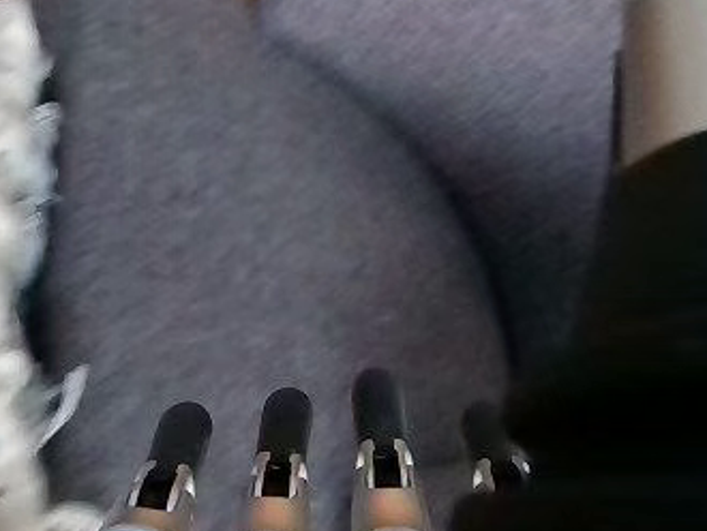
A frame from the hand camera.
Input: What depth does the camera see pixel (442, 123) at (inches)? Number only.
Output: 33.9
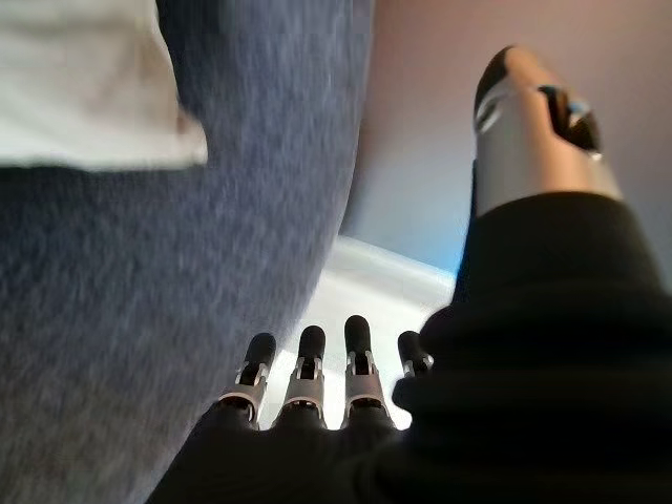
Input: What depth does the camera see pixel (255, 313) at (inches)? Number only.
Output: 12.5
